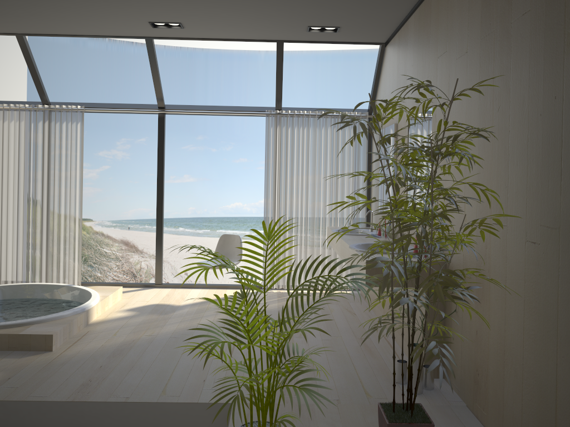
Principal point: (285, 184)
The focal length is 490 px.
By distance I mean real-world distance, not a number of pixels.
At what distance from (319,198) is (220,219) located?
10678 millimetres

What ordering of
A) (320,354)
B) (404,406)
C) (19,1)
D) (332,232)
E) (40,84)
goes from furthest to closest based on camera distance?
(40,84), (332,232), (19,1), (320,354), (404,406)

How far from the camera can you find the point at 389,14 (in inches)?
169

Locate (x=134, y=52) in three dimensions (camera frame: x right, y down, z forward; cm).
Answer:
(-469, -410, 1536)

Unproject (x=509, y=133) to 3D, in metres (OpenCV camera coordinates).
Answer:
(1.10, -0.25, 2.41)

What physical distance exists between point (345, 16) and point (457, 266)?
2448mm

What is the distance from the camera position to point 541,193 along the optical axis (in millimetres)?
2105

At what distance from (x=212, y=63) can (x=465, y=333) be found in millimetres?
14324

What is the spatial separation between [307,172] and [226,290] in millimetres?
1659

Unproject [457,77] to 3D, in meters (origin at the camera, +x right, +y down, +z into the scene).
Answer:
(1.09, -0.68, 3.12)

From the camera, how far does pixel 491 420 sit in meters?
2.53

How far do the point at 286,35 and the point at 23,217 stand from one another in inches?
142

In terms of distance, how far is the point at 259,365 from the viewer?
342cm

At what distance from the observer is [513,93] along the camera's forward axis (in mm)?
2371

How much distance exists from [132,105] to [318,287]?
120 inches

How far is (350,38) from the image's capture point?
5036 mm

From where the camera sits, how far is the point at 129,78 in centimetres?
1531

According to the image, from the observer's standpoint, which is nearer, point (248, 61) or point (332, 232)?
point (332, 232)

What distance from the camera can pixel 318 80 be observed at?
1592cm

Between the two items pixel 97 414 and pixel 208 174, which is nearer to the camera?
pixel 97 414

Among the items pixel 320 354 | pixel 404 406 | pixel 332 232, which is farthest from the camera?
pixel 332 232

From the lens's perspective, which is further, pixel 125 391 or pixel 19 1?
pixel 19 1

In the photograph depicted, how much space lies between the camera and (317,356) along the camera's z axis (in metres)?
3.61
